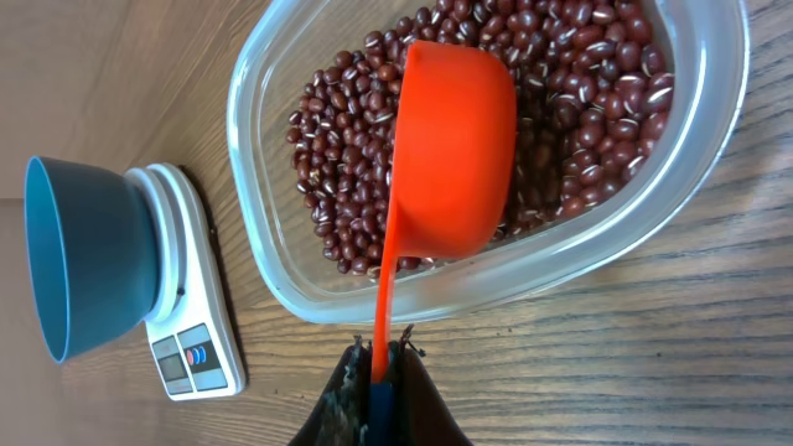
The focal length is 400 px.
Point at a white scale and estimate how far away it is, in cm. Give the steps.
Position in the image: (188, 326)
Edge pixels: (148, 166), (207, 397)
Apparent size = √((207 - 148)² + (397 - 166)²) = 238 px
Real size ≈ 20.7 cm
Distance from the camera = focal length · real size / apparent size = 400 · 20.7 / 238 = 34.8 cm
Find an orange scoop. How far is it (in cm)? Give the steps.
Position in the image: (455, 119)
Edge pixels: (389, 210), (497, 222)
Apparent size = √((497 - 389)² + (222 - 210)²) = 109 px
Real size ≈ 2.9 cm
Distance from the camera = focal length · real size / apparent size = 400 · 2.9 / 109 = 10.6 cm
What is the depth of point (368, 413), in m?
0.07
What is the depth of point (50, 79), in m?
0.54
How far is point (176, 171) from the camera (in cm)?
35.3
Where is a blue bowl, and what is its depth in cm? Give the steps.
Position in the image: (89, 228)
Edge pixels: (82, 164), (102, 343)
Apparent size = √((102 - 82)² + (343 - 164)²) = 180 px
Real size ≈ 13.9 cm
Distance from the camera = focal length · real size / apparent size = 400 · 13.9 / 180 = 30.9 cm
